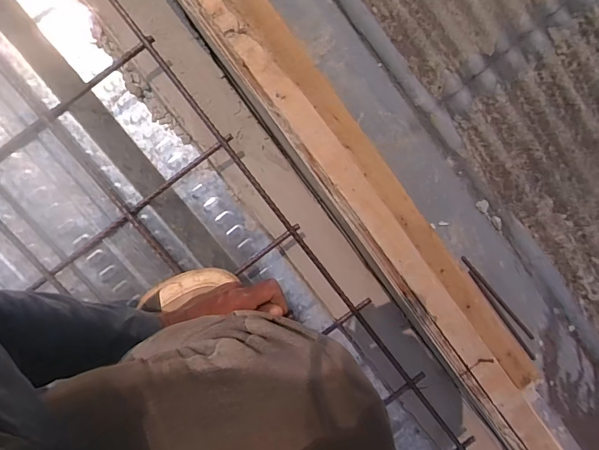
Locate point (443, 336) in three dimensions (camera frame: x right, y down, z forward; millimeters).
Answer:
(188, 146, 526)

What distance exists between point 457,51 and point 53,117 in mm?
838

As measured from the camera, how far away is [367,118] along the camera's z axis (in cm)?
88.4

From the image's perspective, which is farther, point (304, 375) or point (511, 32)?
point (511, 32)

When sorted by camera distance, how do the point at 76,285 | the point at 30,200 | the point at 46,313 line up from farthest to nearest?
the point at 76,285
the point at 30,200
the point at 46,313

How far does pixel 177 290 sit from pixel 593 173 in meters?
0.997

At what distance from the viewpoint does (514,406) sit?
0.556 metres

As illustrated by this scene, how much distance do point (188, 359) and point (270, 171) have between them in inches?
15.98

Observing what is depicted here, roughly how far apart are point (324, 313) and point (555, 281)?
0.674 metres

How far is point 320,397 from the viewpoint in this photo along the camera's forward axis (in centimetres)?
18.0

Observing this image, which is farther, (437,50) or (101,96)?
(437,50)

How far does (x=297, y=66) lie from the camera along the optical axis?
674 millimetres

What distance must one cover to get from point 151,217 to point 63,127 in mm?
153

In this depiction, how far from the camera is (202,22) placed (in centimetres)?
44.0

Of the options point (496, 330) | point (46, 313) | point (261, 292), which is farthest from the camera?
point (496, 330)

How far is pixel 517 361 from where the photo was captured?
0.816 m

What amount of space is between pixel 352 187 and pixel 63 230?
381mm

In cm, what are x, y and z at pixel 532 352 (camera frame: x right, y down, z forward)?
(54.2, 29.5, 93.4)

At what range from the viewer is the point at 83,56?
55.4 cm

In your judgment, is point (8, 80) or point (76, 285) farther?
point (76, 285)

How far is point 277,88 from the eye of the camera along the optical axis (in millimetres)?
461

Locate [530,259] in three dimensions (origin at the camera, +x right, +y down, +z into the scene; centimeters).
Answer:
(55.5, 8.2, 96.8)

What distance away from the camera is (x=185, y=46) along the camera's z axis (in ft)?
1.809
